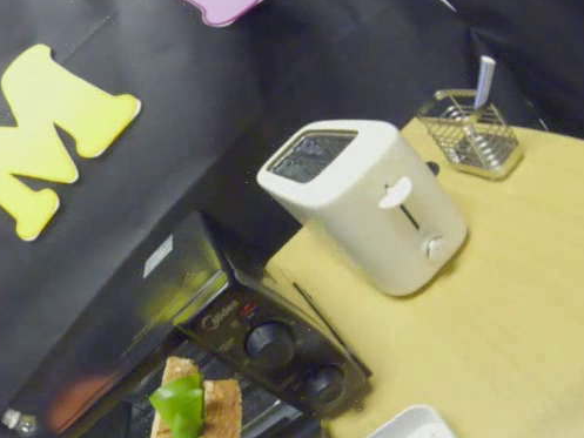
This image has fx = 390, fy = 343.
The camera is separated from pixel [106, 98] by 58.4 centimetres.
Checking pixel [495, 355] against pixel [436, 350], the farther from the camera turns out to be pixel [436, 350].
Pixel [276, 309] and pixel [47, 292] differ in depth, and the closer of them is pixel [276, 309].
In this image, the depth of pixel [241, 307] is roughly 25.1 centimetres.
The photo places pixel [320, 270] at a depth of 52.0 centimetres.
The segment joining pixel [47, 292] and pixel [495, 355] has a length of 72.8 centimetres.
